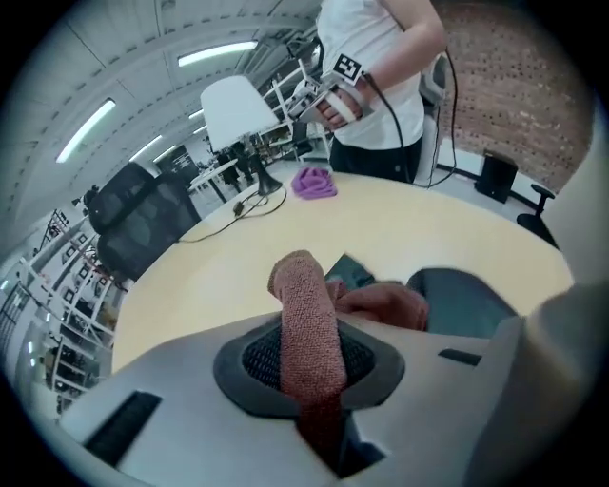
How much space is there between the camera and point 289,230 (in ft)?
0.97

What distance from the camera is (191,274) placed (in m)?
0.30

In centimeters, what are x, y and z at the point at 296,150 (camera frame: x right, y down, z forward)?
(-14.9, -174.9, 249.5)

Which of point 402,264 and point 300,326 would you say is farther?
point 402,264

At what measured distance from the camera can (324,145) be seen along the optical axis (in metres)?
2.50

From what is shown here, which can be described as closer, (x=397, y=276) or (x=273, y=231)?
(x=397, y=276)

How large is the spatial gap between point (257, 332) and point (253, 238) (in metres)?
0.26

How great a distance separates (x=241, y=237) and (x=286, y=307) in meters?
0.29

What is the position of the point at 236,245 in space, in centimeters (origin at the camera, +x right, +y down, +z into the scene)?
(-15.8, 1.0, 31.8)

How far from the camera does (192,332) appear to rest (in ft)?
0.61

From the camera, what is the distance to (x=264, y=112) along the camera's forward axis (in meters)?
0.33

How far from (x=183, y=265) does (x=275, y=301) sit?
342 mm

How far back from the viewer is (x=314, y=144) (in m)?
2.65

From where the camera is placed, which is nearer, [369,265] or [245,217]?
[369,265]

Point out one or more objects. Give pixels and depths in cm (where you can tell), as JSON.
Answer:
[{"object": "cloth", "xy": [306, 323], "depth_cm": 8.1}, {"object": "backpack", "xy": [466, 300]}]

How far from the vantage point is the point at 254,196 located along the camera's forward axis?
49.8 centimetres

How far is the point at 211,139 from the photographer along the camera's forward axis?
0.32 m

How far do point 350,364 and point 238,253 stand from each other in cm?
28.9
